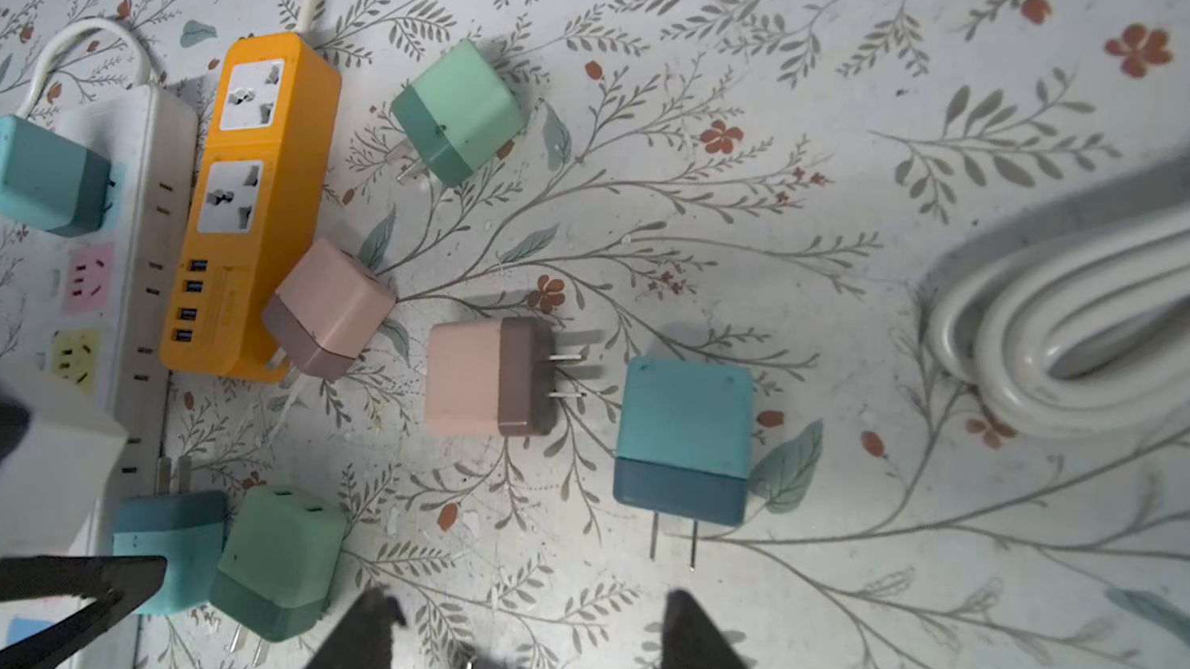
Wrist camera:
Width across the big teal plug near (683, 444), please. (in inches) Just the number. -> 1.6
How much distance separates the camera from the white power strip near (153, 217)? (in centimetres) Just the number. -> 28.6
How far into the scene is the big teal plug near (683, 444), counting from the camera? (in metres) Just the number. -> 0.172
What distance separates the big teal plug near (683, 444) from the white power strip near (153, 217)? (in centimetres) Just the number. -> 28.6
